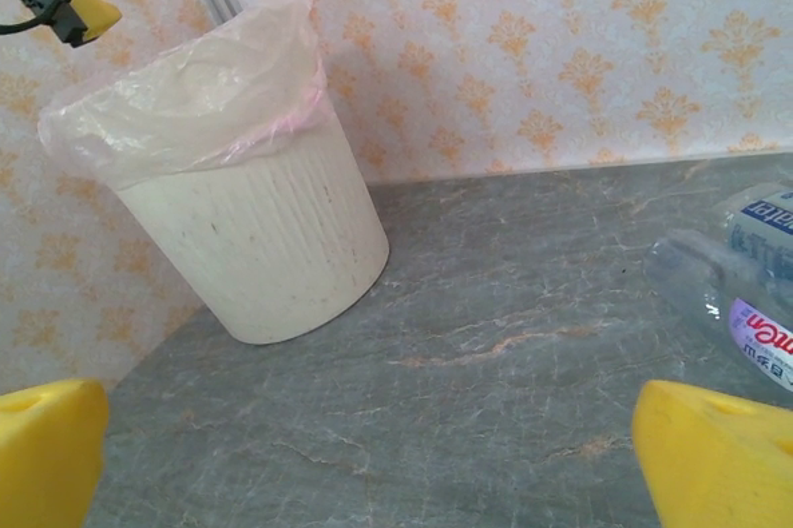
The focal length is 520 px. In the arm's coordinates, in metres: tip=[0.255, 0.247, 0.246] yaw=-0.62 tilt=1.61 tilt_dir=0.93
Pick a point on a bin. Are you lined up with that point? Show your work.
Bin: at (273, 242)
Going straight down, the gripper lands: below the image
Error right in the image: about -0.150 m
Error up in the image: about 0.371 m
Image right, in the arm's axes = (cos(yaw), sin(yaw)) = (cos(-0.62), sin(-0.62)) = (0.814, -0.581)
Image up, in the arm's axes = (-sin(yaw), cos(yaw)) = (0.581, 0.814)
Move = error right * image right + error up * image up = -0.150 * (0.814, -0.581) + 0.371 * (0.581, 0.814) = (0.093, 0.389) m
Target = tip + move = (0.255, 0.247) + (0.093, 0.389) = (0.348, 0.636) m
Length of the move = sqrt(0.093^2 + 0.389^2) = 0.400 m
Lined up (within 0.02 m)? 0.400 >= 0.02, so no
